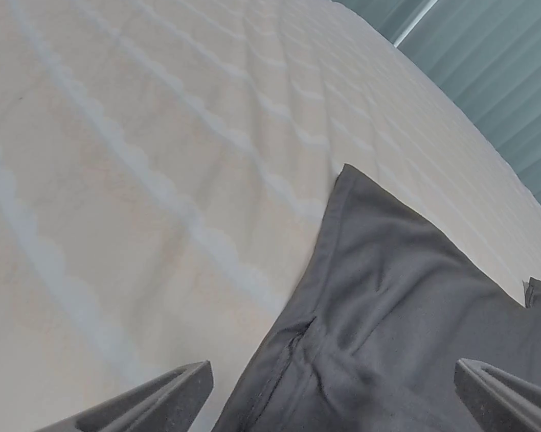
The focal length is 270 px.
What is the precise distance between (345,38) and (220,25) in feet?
1.401

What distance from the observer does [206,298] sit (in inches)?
5.59

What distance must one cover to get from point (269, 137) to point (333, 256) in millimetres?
124

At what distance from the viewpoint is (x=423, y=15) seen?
105.9 cm

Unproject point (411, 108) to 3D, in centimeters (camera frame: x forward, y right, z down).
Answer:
(51.5, 30.3, -24.8)

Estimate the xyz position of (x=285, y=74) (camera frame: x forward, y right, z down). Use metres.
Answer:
(0.316, 0.012, -0.178)

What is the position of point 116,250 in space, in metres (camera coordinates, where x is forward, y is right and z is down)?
(0.137, -0.083, 0.017)

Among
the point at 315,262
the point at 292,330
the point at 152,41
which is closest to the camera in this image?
the point at 292,330

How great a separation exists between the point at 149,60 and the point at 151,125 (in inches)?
3.88

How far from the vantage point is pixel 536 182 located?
1108mm

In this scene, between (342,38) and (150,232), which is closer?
(150,232)

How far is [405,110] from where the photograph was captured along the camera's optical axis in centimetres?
48.1

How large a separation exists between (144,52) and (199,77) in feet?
0.211

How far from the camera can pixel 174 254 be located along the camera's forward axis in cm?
14.9

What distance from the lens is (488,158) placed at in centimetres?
71.4

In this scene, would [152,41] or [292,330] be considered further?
[152,41]

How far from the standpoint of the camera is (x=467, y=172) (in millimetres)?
470

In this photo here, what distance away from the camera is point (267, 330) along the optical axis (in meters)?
0.144

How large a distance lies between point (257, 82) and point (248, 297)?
0.771 feet

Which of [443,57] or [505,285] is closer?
[505,285]

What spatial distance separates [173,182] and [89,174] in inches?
2.08

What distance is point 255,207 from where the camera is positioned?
0.622 feet

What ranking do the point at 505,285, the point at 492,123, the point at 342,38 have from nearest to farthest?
the point at 505,285 → the point at 342,38 → the point at 492,123
